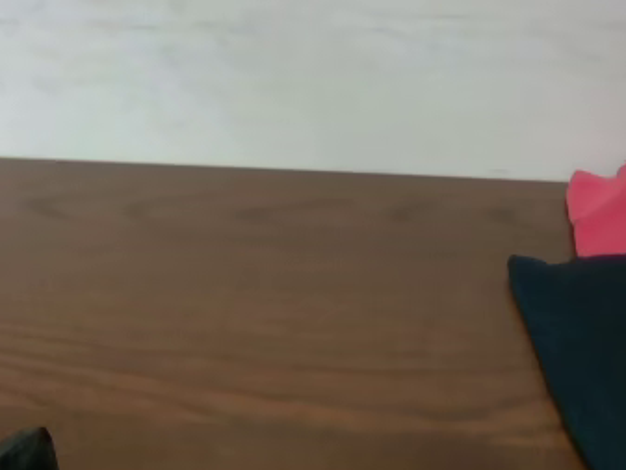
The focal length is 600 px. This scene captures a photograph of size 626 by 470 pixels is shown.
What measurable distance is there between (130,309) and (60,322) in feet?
0.15

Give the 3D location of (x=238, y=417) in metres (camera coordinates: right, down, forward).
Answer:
(-0.040, 0.099, 0.328)

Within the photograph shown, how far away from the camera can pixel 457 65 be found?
1.726 ft

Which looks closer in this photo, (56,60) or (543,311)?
(543,311)

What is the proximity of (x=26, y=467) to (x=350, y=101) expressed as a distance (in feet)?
1.65

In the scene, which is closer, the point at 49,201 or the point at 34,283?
the point at 34,283

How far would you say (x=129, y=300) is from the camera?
1.396 ft

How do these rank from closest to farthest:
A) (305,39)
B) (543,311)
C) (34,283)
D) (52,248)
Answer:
(543,311), (34,283), (52,248), (305,39)

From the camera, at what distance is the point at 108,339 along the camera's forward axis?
0.39m

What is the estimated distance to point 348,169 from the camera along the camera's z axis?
23.43 inches

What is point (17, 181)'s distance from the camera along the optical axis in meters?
0.60

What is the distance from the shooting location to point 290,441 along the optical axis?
0.31 metres

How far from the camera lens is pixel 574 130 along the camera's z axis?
0.53 metres

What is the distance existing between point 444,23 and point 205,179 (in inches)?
10.47

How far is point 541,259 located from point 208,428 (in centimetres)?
28.2

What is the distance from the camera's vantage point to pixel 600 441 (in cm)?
28.9

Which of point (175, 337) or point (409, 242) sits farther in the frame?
point (409, 242)

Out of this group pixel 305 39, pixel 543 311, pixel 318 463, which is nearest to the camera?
pixel 318 463

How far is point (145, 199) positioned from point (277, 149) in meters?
0.13

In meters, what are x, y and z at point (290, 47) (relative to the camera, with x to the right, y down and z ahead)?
(-0.019, -0.168, 0.549)

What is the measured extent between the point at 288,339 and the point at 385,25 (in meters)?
0.29

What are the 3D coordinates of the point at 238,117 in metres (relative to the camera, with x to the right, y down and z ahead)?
(-0.071, -0.113, 0.591)

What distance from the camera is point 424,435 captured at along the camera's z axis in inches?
12.26
